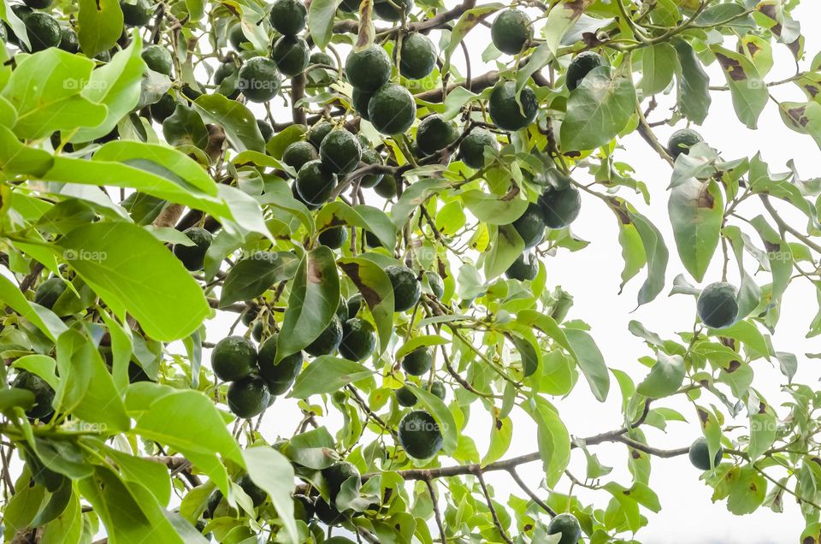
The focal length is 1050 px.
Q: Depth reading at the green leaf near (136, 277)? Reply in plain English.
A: Estimated at 116 centimetres.
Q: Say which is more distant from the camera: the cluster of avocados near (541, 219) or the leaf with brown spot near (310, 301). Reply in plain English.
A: I think the cluster of avocados.
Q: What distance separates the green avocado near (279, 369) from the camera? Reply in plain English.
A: Approximately 173 centimetres.
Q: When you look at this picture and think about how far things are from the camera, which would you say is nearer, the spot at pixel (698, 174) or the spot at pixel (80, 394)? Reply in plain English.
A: Should be the spot at pixel (80, 394).
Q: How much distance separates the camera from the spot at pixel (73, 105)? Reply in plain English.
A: I'd say 113 centimetres.
